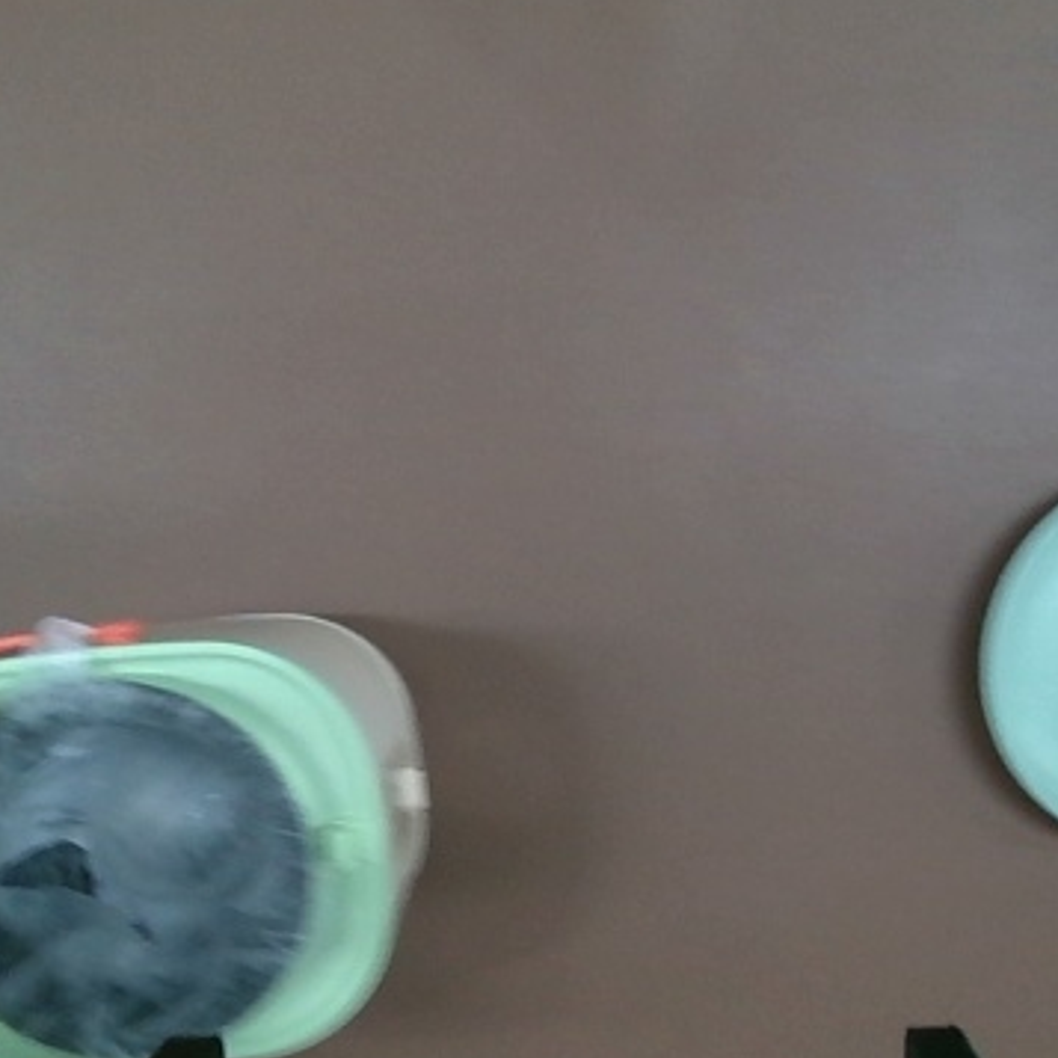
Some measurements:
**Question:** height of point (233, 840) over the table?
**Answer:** 0.190m.

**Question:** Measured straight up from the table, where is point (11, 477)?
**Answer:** 0.000m.

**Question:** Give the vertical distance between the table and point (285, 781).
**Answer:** 0.181m.

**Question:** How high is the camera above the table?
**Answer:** 0.576m.

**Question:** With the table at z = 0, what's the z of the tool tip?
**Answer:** 0.428m.

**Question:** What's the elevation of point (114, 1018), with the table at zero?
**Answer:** 0.201m.

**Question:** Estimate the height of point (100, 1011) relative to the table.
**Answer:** 0.201m.

